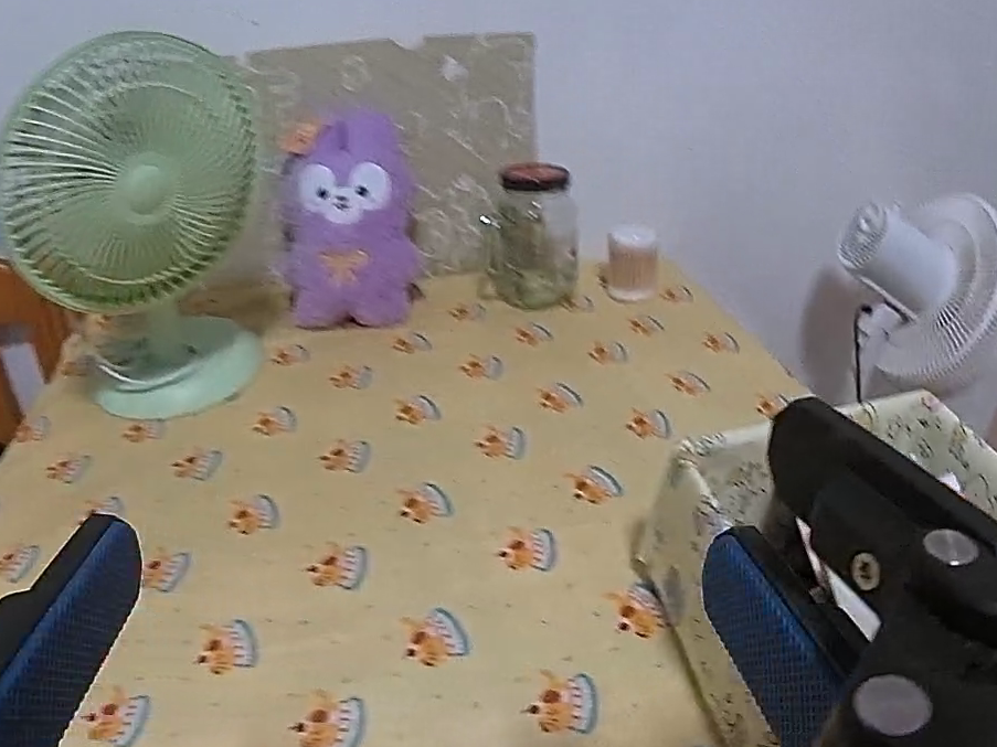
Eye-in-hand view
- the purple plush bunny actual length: 0.22 m.
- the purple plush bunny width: 0.13 m.
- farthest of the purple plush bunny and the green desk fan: The purple plush bunny.
